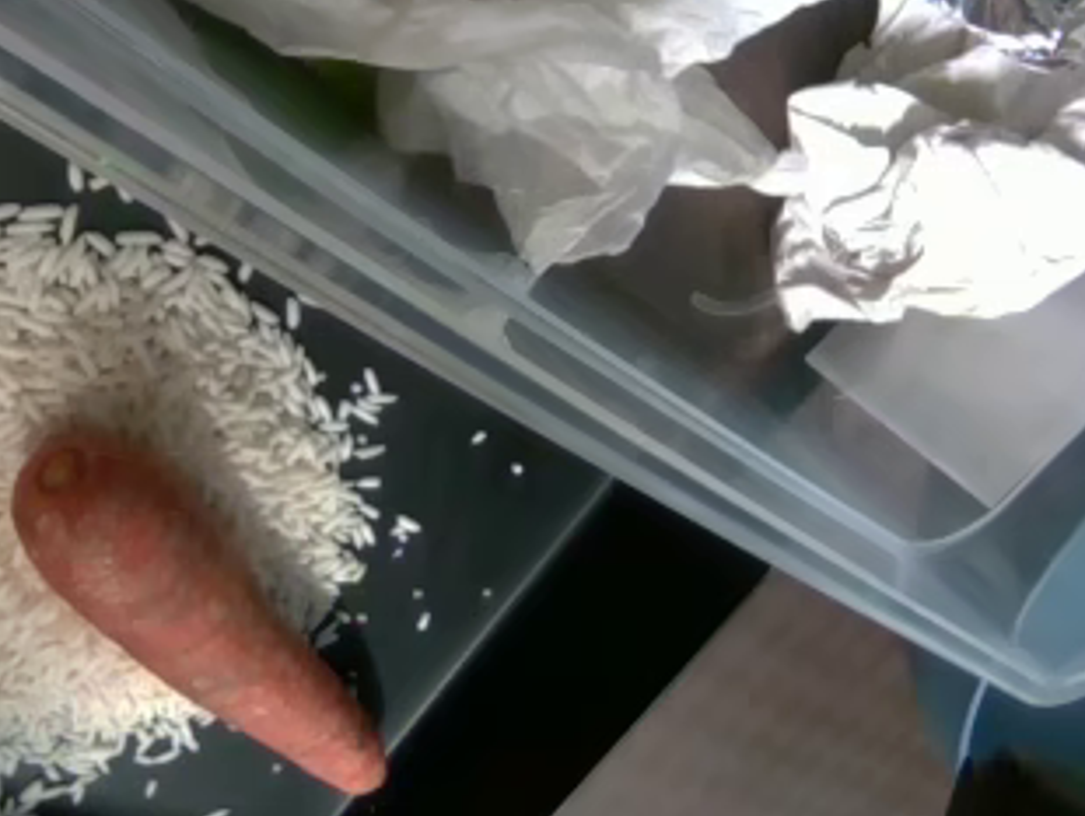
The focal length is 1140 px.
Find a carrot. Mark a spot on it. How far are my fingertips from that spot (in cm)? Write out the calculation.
Where the fingertips would meet: pixel (410, 814), depth ≈ 9.5 cm
Carrot: pixel (127, 551), depth ≈ 18.1 cm
Forward = object depth − fingertip depth = 18.1 − 9.5 = 8.6 cm
Right of the fingertips ≈ -4.6 cm
Down from the fingertips ≈ -1.1 cm
Total distance = √(forward² + right² + down²) = √(8.6² + (-4.6)² + (-1.1)²) = 9.8 cm
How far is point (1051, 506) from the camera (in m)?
0.244
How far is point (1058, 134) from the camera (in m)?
0.197
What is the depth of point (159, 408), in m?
0.203
